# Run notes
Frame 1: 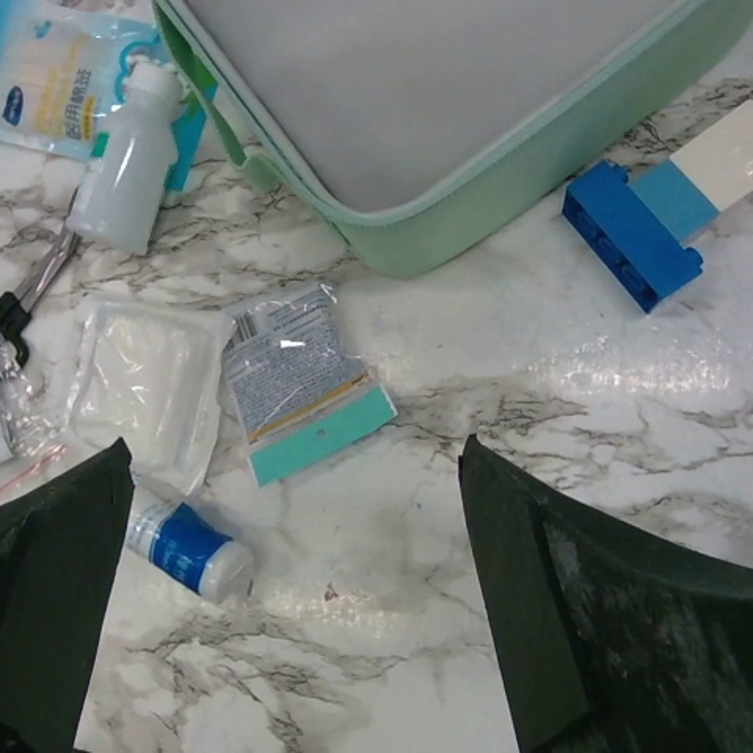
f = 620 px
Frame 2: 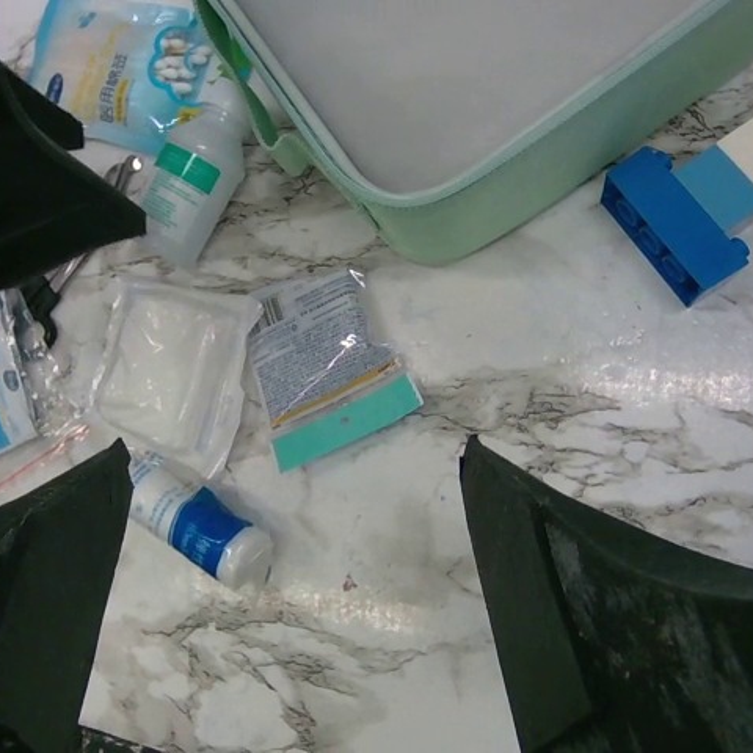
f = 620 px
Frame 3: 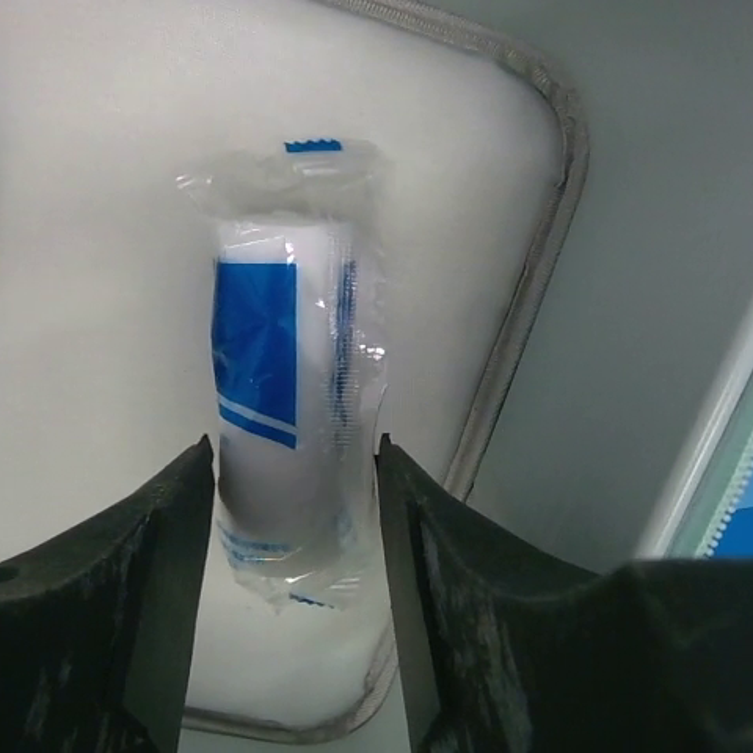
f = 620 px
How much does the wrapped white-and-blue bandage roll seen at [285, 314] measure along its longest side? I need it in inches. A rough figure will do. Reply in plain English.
My estimate is 4 inches.
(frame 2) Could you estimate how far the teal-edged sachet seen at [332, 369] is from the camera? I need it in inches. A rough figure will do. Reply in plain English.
It's about 12 inches away.
